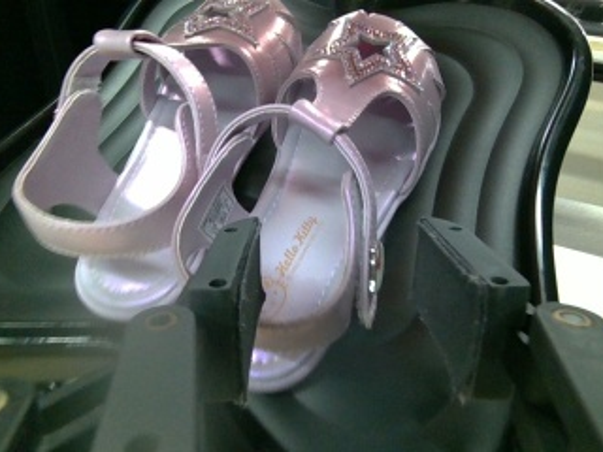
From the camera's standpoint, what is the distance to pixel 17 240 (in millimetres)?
195

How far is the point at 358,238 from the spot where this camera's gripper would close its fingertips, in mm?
10

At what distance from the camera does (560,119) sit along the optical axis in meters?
0.193

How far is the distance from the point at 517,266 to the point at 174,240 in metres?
0.132

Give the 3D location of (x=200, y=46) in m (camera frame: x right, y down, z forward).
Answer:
(-0.042, -0.076, 0.171)

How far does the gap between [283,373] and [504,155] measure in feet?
0.477

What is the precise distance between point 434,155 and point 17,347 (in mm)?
195

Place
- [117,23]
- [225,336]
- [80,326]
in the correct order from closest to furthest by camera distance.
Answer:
[225,336]
[80,326]
[117,23]

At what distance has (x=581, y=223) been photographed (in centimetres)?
147.7

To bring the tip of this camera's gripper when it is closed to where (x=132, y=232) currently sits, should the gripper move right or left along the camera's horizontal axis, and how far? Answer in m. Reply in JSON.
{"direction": "left", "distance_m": 0.061}

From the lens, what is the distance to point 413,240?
0.177 meters

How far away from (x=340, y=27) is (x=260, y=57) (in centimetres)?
3.8

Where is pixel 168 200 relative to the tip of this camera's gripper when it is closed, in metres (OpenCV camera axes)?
(-0.051, -0.014, 0.017)

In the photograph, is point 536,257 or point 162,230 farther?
point 536,257

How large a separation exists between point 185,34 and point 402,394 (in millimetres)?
170

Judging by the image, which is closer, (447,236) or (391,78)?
(447,236)

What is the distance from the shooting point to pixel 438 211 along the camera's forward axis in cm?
18.6

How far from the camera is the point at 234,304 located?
0.074 m

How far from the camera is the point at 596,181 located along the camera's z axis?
4.383 ft

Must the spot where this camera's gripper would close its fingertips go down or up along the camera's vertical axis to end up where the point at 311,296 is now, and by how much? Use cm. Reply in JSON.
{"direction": "down", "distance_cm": 1.9}

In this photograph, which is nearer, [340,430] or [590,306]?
[340,430]

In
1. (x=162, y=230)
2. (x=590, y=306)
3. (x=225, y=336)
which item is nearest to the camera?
(x=225, y=336)

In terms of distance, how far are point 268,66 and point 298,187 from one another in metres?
0.061

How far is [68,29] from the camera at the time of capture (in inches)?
55.29

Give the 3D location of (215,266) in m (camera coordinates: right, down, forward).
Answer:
(-0.017, 0.008, 0.082)

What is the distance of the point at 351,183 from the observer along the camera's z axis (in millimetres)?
120

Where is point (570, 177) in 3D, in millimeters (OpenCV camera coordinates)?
(895, -161, 1353)
